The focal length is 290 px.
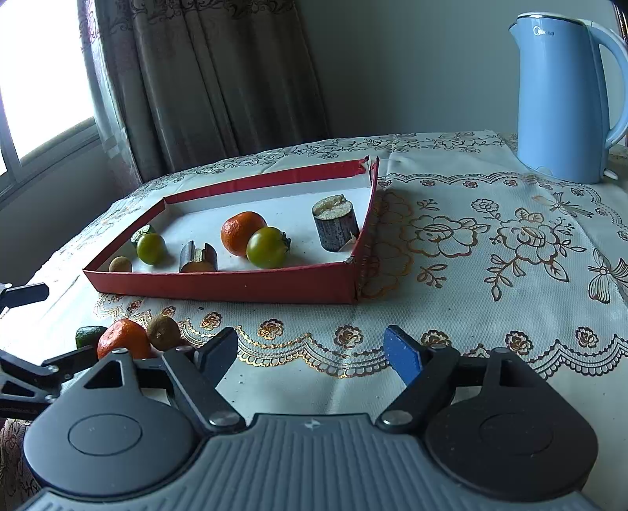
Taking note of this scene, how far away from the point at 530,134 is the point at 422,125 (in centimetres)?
76.1

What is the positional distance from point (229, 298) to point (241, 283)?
0.082ft

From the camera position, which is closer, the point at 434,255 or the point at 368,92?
the point at 434,255

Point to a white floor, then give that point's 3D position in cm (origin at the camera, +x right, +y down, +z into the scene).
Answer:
[298,324], at (-0.9, 4.0, 18.9)

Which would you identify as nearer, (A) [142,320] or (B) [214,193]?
(A) [142,320]

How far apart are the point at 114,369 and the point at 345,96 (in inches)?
50.37

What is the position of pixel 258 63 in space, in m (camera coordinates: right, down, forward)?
(-0.211, -0.798, 0.976)

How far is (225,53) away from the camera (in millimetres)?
795

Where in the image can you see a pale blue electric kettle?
(561, 102)

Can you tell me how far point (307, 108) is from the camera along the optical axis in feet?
3.907

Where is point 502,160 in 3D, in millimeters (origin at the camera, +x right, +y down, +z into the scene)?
(273, -146, 338)

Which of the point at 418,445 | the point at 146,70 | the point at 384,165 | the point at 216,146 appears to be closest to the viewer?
the point at 418,445

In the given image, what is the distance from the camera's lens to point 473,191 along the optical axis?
0.929 ft

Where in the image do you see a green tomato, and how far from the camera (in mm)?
(267,247), 228 mm

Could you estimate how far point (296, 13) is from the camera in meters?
0.945

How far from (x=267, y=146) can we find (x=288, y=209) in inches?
32.78

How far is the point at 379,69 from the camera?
93.1 cm

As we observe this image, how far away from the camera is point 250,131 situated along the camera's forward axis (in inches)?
38.18

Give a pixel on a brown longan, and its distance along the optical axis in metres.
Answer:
[120,263], 0.279 metres

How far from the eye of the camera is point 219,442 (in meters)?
0.048

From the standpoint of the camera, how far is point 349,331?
0.574ft
